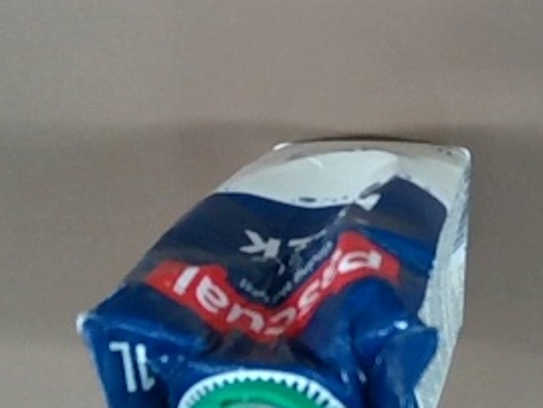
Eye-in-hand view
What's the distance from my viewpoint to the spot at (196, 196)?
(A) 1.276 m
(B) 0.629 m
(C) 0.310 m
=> C
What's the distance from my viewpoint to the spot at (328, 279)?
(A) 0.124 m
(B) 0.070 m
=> A
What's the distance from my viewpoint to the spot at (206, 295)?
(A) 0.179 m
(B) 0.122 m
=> B
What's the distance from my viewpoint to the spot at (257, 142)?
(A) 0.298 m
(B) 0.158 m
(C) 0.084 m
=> A
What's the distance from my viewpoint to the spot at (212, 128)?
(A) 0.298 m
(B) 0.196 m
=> A
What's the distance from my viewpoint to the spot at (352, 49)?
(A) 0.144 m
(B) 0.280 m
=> B
